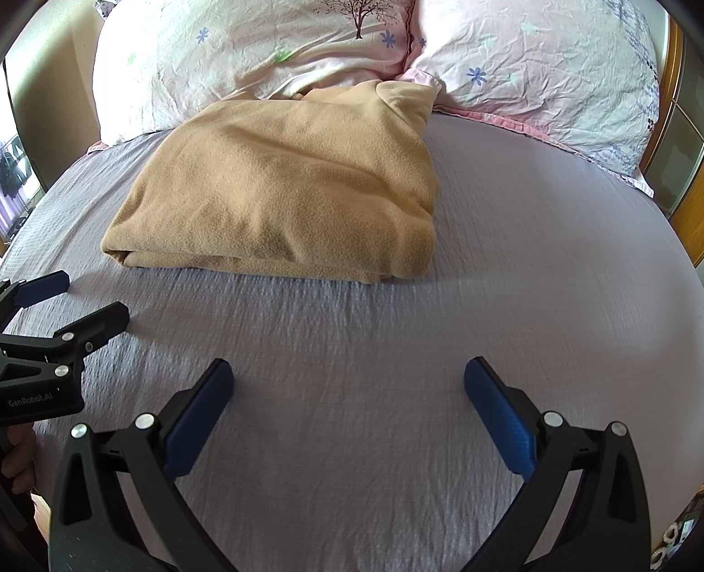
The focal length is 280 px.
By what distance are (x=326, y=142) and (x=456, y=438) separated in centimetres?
16.4

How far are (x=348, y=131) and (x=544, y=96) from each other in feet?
0.997

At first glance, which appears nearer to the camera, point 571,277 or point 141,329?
point 141,329

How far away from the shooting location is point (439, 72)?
0.259m

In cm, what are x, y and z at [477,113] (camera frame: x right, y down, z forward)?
(17.1, -23.5, 29.8)

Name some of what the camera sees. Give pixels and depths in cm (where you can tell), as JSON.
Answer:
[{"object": "pillows", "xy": [532, 58]}, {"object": "bedsheet", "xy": [532, 284], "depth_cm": 14.6}]

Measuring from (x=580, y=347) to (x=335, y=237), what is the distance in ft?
0.501

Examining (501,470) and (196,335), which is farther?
(196,335)

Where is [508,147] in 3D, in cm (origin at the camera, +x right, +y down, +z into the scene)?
(18.4, -16.2, 26.0)

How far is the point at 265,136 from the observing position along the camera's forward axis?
0.150 m

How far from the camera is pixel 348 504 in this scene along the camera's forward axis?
84 millimetres

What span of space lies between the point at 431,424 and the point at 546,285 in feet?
0.379

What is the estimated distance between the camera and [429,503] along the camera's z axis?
0.084 metres

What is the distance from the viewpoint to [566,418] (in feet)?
0.323

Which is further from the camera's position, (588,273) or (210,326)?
(588,273)

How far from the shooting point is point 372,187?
0.131 meters

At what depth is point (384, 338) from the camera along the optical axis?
0.127 m

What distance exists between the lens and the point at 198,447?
7.1 cm
